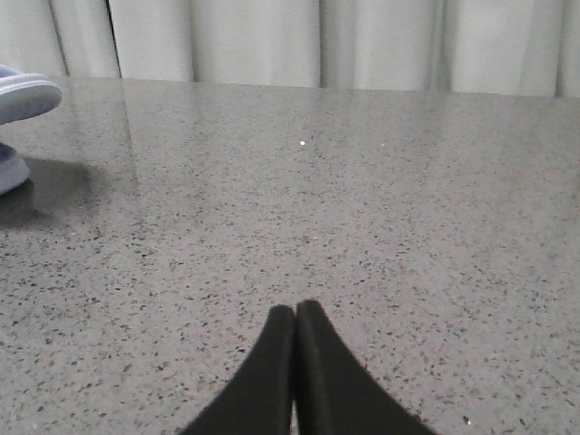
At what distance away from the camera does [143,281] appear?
0.243 metres

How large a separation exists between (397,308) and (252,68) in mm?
463

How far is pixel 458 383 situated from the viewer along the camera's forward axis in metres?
0.188

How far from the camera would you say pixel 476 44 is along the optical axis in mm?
554

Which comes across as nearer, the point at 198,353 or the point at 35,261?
the point at 198,353

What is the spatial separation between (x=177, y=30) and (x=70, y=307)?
0.458 m

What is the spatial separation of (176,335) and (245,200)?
0.430ft

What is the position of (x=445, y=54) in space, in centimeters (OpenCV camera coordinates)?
(19.0, -20.0, 57.2)

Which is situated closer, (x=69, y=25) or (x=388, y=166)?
(x=388, y=166)

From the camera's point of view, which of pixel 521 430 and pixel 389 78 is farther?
pixel 389 78

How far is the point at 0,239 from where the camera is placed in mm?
277

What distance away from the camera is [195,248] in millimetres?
271

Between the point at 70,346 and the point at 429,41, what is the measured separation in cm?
51.7

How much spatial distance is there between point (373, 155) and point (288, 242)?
0.158 metres

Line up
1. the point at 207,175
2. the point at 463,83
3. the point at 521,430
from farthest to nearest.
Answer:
the point at 463,83 > the point at 207,175 > the point at 521,430

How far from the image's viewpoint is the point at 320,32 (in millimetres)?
581

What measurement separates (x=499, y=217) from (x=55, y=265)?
26.9cm

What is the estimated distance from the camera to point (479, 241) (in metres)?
0.280

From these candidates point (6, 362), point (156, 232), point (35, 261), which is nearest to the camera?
point (6, 362)

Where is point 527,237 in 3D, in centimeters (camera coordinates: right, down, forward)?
(14.5, 1.2, 28.5)

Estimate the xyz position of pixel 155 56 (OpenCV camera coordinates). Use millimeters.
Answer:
(-174, -207, 606)

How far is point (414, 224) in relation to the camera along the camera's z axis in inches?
11.67

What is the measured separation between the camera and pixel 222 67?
61.7 cm
